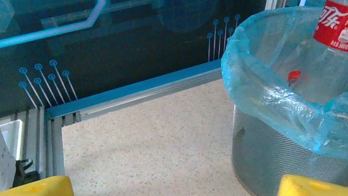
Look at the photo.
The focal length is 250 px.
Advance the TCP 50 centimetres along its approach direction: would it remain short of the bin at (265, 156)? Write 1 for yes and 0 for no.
0

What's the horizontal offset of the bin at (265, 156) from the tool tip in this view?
14.2 centimetres to the right to line up with the bin at (265, 156).

